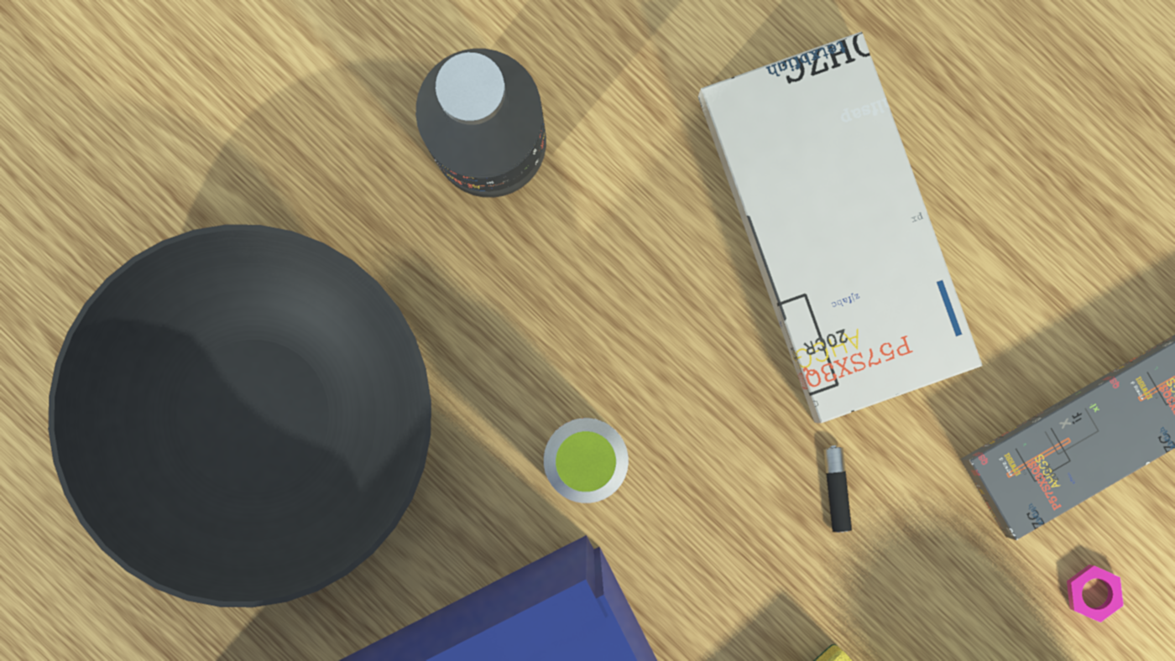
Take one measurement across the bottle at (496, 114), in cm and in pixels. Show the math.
Actual size ≈ 5.9 cm
Edges: (429, 152), (538, 92)
Size in the image = sqrt((538 - 429)^2 + (152 - 92)^2) = 124 px
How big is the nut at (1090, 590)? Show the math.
Actual size ≈ 3.1 cm
Edges: (1067, 580), (1122, 605)
Size in the image = sqrt((1122 - 1067)^2 + (605 - 580)^2) = 60 px
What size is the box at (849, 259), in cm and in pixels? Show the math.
Actual size ≈ 18.2 cm
Edges: (779, 60), (898, 394)
Size in the image = sqrt((898 - 779)^2 + (394 - 60)^2) = 355 px
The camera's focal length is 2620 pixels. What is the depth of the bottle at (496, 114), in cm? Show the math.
Distance from the camera = focal length * actual size / size in the image = 2620 * 5.9 / 124 = 124.7 cm
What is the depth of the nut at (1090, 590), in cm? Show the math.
Distance from the camera = focal length * actual size / size in the image = 2620 * 3.1 / 60 = 135.4 cm
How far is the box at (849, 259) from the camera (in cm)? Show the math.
Distance from the camera = focal length * actual size / size in the image = 2620 * 18.2 / 355 = 134.3 cm
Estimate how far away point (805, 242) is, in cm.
134.2
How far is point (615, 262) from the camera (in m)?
1.380
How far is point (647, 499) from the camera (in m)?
1.376
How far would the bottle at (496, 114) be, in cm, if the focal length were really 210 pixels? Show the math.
Distance from the camera = focal length * actual size / size in the image = 210 * 5.9 / 124 = 10.0 cm
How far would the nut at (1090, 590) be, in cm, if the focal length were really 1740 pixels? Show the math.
Distance from the camera = focal length * actual size / size in the image = 1740 * 3.1 / 60 = 89.9 cm
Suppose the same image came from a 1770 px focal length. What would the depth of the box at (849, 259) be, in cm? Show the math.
Distance from the camera = focal length * actual size / size in the image = 1770 * 18.2 / 355 = 90.7 cm
